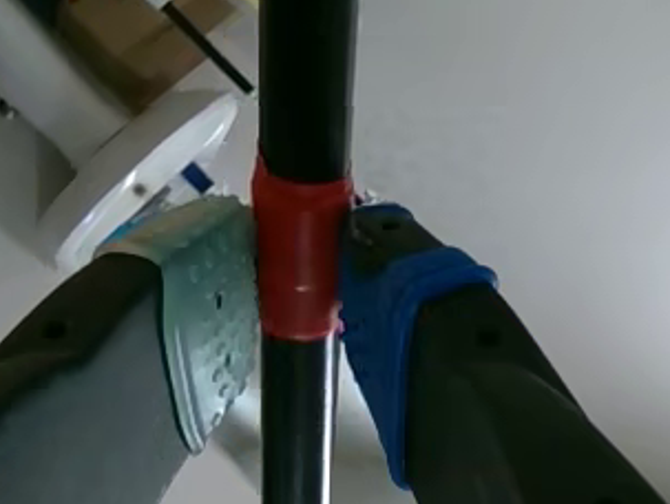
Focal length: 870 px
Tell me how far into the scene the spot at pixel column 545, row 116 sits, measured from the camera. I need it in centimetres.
Estimated at 177.5 cm.
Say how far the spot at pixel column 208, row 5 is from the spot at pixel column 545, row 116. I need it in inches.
Looks like 39.1 in.
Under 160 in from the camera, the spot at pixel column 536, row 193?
Yes
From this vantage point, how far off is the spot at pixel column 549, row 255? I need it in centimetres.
Its depth is about 212.9 cm.
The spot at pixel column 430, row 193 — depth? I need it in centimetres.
232.2 cm from the camera.
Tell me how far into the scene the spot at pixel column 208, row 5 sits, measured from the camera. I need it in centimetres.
I'd estimate 228.2 cm.
